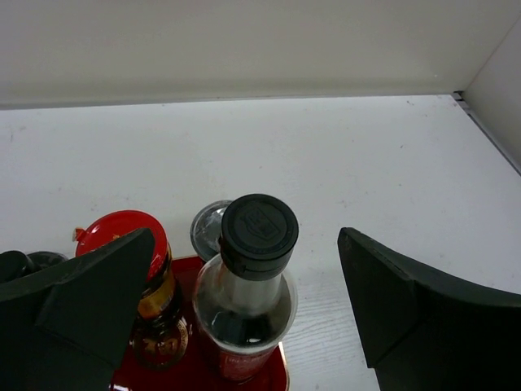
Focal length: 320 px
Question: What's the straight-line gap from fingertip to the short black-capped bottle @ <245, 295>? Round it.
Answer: 0.03 metres.

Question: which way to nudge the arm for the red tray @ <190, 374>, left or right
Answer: Left.

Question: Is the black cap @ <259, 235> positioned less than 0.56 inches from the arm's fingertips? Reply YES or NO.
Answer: NO.

